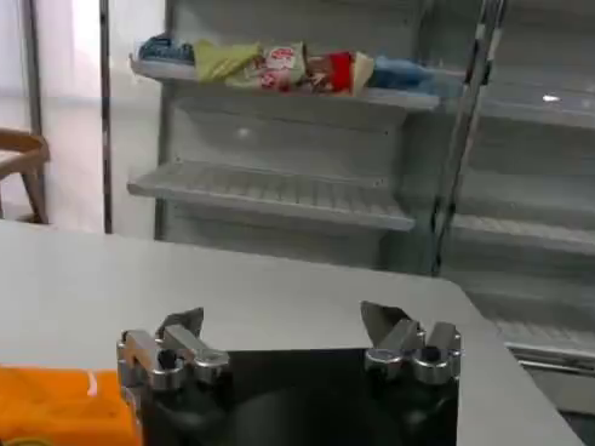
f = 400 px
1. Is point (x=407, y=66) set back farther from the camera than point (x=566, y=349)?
No
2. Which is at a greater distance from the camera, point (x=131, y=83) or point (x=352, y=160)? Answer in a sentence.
Comparing point (x=131, y=83) with point (x=352, y=160), the object at greater depth is point (x=352, y=160).
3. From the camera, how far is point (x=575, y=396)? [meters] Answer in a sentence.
The photo places point (x=575, y=396) at a depth of 1.30 meters.
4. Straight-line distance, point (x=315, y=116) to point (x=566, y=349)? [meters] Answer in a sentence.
The 3D distance between point (x=315, y=116) and point (x=566, y=349) comes to 1.15 meters.
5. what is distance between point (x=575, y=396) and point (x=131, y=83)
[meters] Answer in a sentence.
A string stretched from point (x=575, y=396) to point (x=131, y=83) would measure 1.76 meters.
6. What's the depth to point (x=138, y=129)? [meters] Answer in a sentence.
The distance from the camera to point (x=138, y=129) is 1.40 meters.
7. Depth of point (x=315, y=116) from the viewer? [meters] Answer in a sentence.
Measured from the camera, point (x=315, y=116) is 1.51 meters away.
